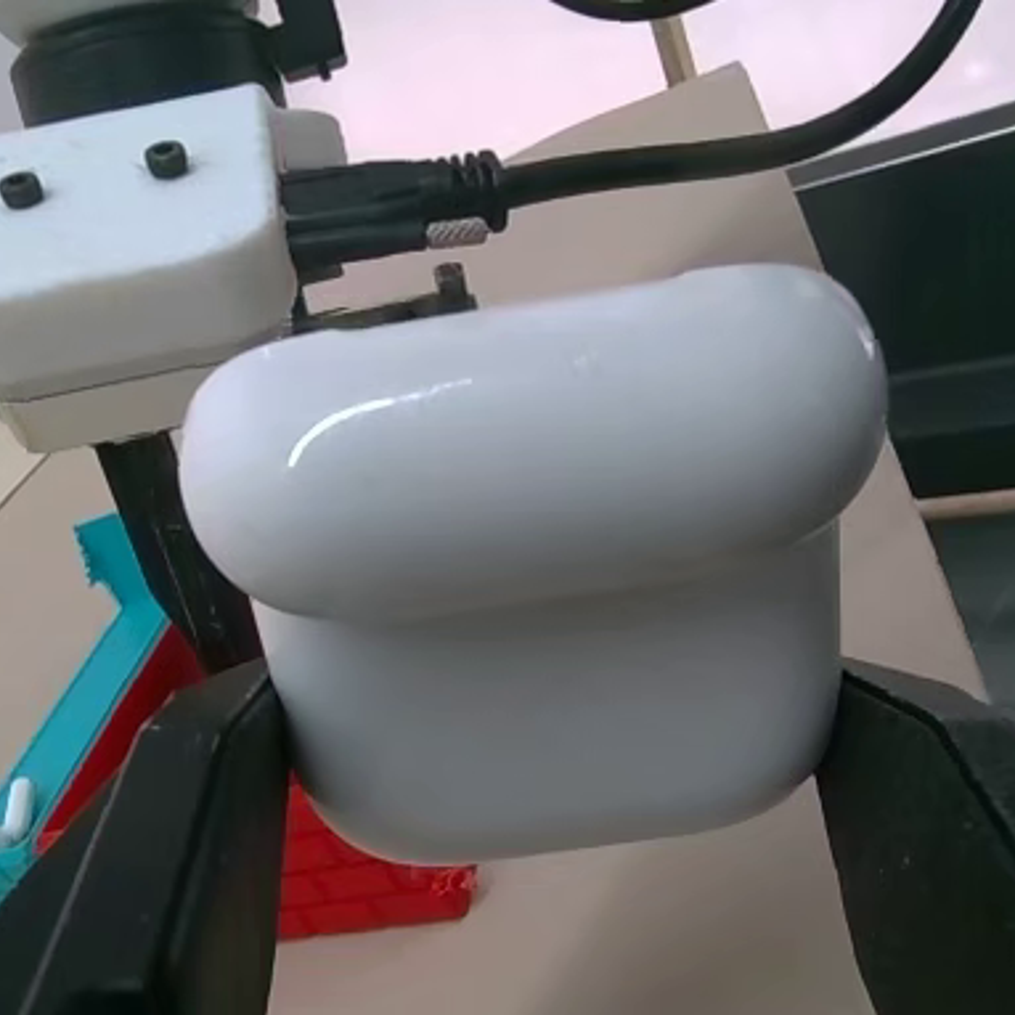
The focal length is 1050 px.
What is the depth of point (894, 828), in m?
0.080
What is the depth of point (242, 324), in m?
0.124
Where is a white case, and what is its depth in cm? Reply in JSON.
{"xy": [531, 536], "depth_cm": 7.2}
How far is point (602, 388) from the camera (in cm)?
7.0
